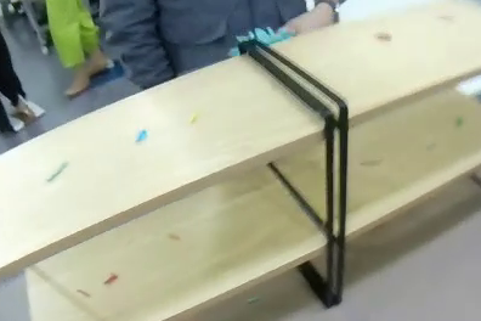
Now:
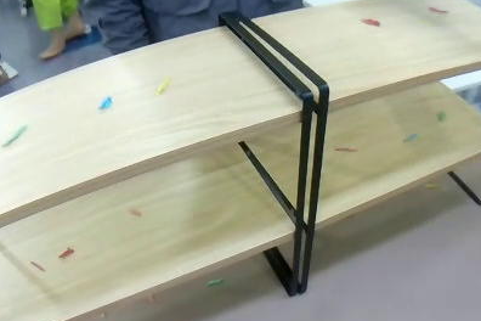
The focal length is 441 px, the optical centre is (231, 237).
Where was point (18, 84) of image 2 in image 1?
[48, 122]
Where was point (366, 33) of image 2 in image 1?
[378, 47]
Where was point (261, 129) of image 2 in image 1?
[287, 150]
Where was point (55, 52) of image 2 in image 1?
[80, 89]
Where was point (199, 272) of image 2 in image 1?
[239, 290]
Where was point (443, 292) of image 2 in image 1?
[475, 293]
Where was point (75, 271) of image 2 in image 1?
[120, 296]
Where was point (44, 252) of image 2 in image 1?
[89, 279]
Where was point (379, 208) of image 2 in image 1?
[407, 217]
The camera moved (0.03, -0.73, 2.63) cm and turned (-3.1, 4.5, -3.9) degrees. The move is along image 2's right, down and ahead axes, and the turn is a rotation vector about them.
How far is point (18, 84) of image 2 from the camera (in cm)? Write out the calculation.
Match in image 1: (48, 122)
Lens distortion: too large to triangulate
Estimated depth ≈ 247.3 cm
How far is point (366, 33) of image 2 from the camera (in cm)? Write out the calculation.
Match in image 1: (378, 47)
Lens distortion: too large to triangulate
Estimated depth ≈ 47.3 cm
